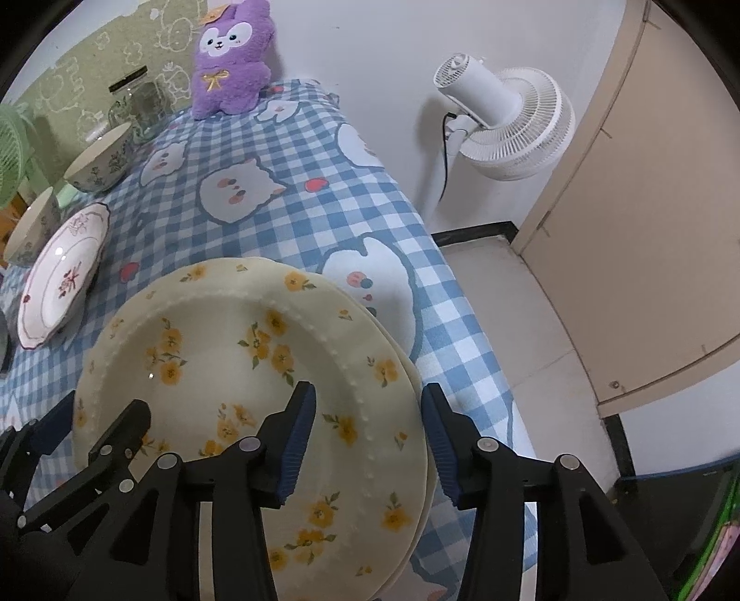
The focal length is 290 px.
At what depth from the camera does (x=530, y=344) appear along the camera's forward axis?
39.56 inches

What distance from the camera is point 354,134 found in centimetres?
28.1

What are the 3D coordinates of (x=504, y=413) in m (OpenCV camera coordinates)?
(0.087, 0.061, 0.159)

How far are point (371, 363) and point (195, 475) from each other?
3.34 inches

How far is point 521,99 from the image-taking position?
1.198ft

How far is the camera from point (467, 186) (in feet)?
2.86

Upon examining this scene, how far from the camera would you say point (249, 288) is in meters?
0.14

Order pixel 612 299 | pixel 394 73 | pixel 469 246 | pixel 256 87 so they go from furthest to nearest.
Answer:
pixel 469 246
pixel 612 299
pixel 394 73
pixel 256 87

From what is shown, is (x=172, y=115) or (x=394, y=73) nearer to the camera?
(x=172, y=115)

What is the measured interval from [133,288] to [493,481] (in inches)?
10.70

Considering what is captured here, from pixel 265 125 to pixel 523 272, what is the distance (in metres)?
1.21

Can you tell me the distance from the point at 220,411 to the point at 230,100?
1.418 feet

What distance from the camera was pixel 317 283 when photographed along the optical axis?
14.2 cm

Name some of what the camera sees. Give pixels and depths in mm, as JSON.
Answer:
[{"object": "yellow-flower plate", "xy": [241, 365], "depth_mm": 142}, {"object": "worktop", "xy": [296, 217], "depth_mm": 220}]

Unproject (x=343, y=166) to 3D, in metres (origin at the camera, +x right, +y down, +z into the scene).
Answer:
(-0.024, -0.151, 0.255)

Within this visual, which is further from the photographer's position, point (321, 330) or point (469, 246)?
point (469, 246)

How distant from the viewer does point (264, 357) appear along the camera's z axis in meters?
0.14

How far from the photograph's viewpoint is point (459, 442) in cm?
7.9
